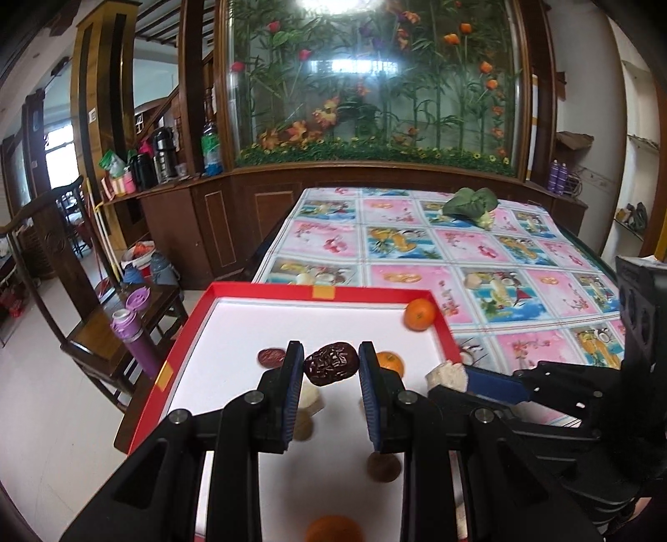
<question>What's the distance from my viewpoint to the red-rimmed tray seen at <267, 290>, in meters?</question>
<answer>0.29 meters</answer>
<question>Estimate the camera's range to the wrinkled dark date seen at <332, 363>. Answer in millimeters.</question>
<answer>113 millimeters</answer>
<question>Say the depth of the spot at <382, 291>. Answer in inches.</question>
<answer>11 inches</answer>
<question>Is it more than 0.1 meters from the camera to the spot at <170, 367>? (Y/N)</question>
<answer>Y</answer>
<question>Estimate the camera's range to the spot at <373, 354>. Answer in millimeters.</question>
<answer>104 millimeters</answer>
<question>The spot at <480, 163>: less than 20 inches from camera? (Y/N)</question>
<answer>N</answer>
